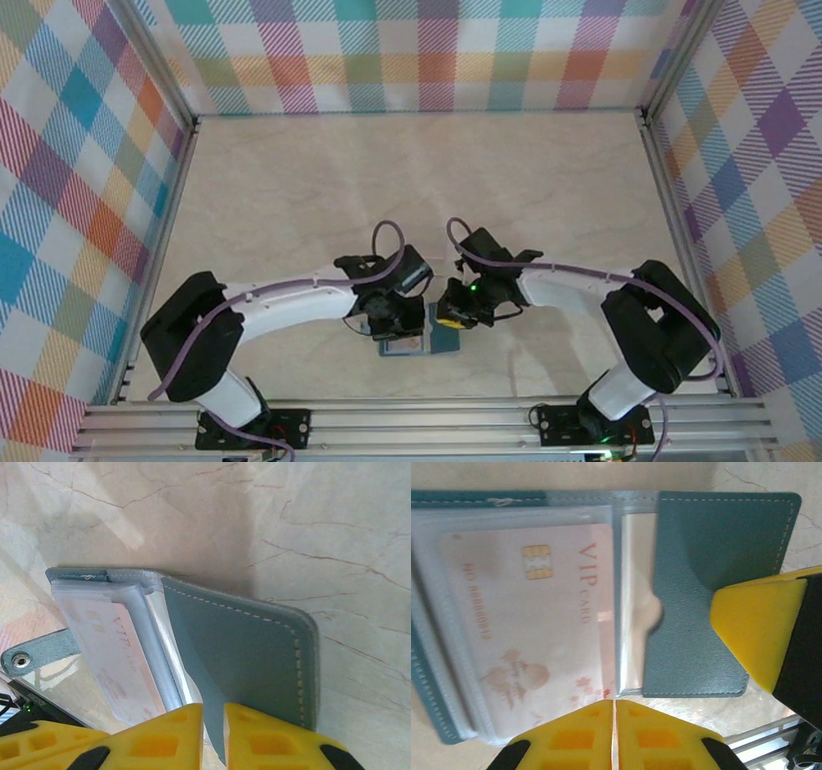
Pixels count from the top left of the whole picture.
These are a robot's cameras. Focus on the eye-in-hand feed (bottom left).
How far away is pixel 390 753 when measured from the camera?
0.088 metres

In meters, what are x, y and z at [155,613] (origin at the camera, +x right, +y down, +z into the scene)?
(-0.021, -0.001, 0.114)

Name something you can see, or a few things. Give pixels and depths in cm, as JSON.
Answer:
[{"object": "card holder", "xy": [253, 648], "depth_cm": 7.6}]

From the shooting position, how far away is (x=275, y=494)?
0.224 feet

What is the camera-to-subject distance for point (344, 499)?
60mm

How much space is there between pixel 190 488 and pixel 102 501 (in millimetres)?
45

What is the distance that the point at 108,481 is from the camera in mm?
99

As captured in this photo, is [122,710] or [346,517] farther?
[122,710]

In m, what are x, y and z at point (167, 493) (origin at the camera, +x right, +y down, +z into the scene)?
(-0.012, -0.039, 0.087)

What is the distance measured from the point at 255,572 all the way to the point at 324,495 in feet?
0.093

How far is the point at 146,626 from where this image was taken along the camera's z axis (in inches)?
4.56

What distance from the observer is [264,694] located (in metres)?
0.081

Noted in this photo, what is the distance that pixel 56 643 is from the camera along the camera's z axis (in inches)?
7.13

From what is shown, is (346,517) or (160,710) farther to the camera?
(160,710)

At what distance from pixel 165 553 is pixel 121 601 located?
0.028 metres

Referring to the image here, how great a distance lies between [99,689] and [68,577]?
0.359 feet

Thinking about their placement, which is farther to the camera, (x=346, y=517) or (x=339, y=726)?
(x=339, y=726)

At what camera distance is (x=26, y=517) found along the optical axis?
0.148 meters
